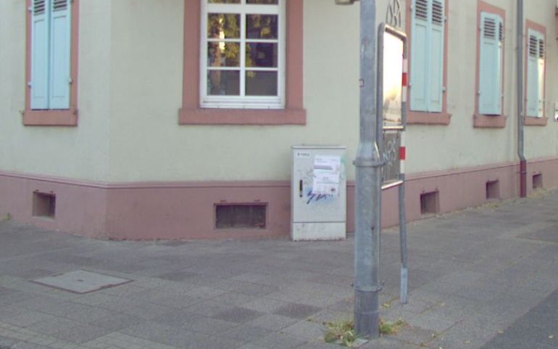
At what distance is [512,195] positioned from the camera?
12529 mm

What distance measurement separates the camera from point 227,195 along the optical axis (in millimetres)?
8359

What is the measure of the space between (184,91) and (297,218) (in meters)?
1.91

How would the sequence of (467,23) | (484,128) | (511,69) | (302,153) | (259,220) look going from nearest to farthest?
(302,153)
(259,220)
(467,23)
(484,128)
(511,69)

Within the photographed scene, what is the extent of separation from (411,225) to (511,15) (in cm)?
528

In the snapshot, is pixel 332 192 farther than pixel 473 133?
No

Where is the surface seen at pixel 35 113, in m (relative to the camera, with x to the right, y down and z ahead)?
(-3.17, -0.78, 9.51)

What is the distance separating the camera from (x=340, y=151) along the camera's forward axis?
7987 mm

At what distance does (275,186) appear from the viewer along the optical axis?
27.6ft

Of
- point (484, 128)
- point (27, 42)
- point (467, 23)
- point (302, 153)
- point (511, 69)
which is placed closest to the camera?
point (302, 153)

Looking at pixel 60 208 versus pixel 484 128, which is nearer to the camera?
pixel 60 208

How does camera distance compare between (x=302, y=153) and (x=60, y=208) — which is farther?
(x=60, y=208)

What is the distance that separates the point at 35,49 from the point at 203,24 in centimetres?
257

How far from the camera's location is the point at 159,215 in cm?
829

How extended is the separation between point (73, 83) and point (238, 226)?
263 cm

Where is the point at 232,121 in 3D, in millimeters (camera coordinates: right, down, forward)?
(-529, -592, 8324)

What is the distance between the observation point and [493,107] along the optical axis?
11.6m

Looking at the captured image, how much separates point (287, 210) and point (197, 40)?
2.16 metres

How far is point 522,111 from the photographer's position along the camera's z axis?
12.6 meters

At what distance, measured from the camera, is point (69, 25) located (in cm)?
884

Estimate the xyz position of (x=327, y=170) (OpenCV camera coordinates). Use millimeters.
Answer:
(549, -42, 7974)

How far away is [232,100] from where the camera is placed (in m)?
8.50

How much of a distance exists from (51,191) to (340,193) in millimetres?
3696
